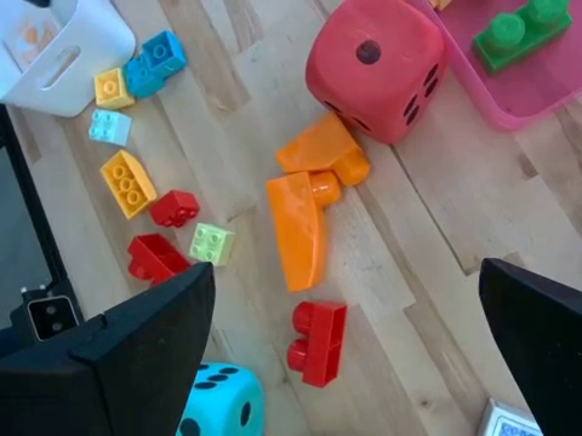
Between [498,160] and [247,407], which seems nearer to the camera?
[498,160]

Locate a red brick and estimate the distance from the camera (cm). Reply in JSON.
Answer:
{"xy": [320, 343], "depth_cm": 31.0}

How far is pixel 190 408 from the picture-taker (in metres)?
0.296

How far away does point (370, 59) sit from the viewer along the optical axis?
264 millimetres

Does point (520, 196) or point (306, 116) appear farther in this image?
point (306, 116)

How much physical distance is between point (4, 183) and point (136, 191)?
1.674m

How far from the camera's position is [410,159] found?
1.071 feet

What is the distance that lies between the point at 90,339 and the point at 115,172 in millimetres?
371

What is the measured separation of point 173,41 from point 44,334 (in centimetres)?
31.0

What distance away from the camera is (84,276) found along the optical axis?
439 millimetres

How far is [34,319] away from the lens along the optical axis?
0.392 metres

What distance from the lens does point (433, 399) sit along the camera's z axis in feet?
1.009

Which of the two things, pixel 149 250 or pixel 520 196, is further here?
pixel 149 250

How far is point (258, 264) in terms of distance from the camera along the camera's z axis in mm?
369

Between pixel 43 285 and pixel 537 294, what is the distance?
492mm

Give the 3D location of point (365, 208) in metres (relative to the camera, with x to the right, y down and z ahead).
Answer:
(0.065, -0.008, 0.338)

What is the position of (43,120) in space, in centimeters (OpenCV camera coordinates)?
(-28.6, -11.3, 47.6)

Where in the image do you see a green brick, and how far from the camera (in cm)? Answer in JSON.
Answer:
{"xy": [520, 29], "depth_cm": 26.7}

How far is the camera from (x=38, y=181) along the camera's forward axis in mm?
473
